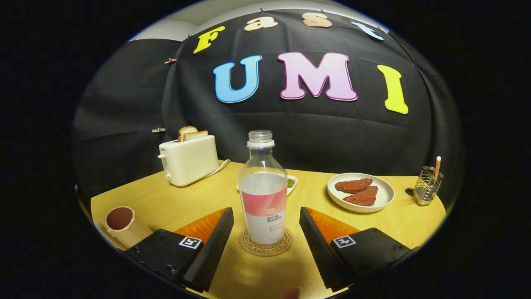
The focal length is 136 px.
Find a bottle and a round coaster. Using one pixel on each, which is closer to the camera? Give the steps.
Bottle: pixel (261, 188), depth ≈ 12.3 cm
Round coaster: pixel (266, 249), depth ≈ 14.4 cm
Comparison: 12.3 < 14.4
Closer: bottle
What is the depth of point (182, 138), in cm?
42.9
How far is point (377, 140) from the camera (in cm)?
43.0
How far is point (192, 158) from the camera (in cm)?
42.5
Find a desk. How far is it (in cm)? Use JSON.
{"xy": [194, 204], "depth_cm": 30.6}
